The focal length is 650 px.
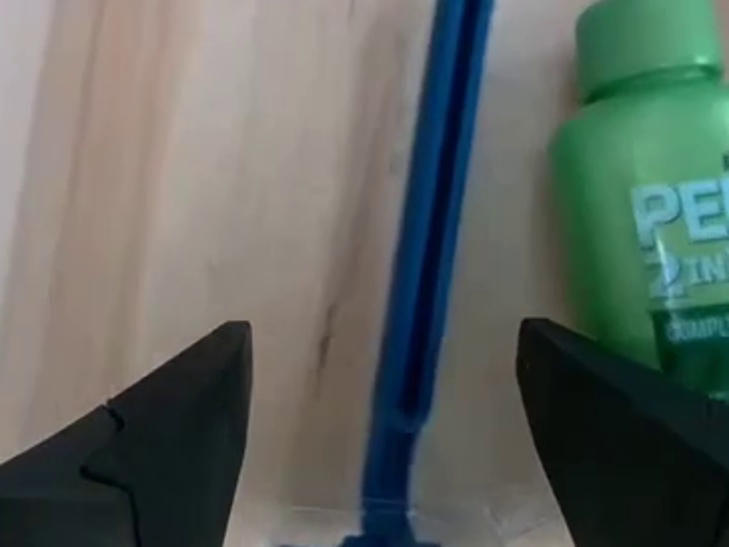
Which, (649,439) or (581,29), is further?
(581,29)

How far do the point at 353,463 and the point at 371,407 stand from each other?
1.1 cm

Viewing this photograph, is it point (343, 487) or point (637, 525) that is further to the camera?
point (343, 487)

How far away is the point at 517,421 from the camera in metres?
0.121

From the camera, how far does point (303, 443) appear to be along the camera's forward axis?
4.73 inches

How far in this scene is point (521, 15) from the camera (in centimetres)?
12.5

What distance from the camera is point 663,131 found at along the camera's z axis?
10.0 cm

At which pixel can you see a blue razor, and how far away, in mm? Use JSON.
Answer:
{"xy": [419, 269], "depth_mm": 115}

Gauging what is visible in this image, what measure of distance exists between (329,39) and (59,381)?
82 mm

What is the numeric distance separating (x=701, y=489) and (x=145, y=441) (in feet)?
0.179

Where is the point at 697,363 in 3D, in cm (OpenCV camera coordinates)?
(4.8, 1.3, 9.7)

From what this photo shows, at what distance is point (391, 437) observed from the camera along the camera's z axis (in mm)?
114

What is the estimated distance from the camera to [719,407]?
75 millimetres

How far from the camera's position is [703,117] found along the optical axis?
100mm

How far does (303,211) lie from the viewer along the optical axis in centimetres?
12.2

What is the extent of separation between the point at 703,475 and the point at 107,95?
0.375 feet

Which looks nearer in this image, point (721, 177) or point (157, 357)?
point (721, 177)

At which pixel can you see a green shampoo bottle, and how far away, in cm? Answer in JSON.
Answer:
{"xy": [685, 269], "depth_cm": 9.7}

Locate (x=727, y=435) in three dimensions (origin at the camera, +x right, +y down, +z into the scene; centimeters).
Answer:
(3.7, 1.6, 6.8)
